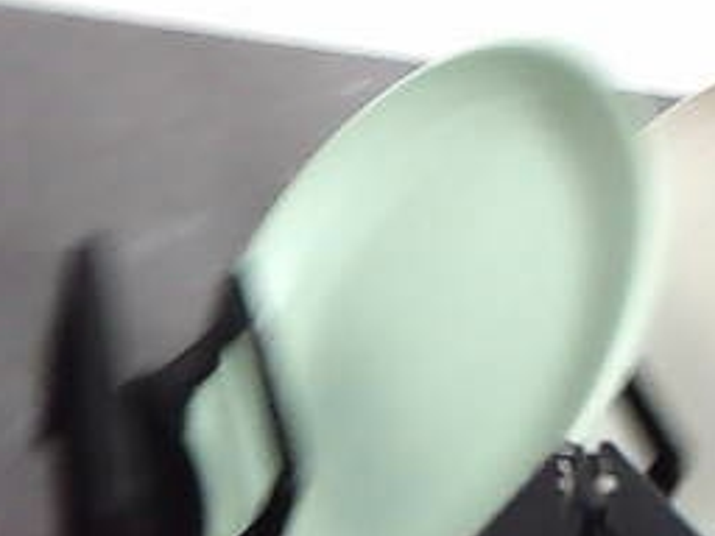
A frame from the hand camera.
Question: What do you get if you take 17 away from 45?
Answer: You get 28

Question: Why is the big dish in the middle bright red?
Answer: The big dish isn't red; it's a pale green.

Question: Which of these two is further from the camera: the point at x=453, y=18, the green plate seen at x=456, y=316?
Answer: The point at x=453, y=18

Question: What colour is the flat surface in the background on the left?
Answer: Grey

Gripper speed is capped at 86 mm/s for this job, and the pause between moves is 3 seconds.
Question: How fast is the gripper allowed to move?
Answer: Up to 86 mm/s

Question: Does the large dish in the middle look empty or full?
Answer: Empty

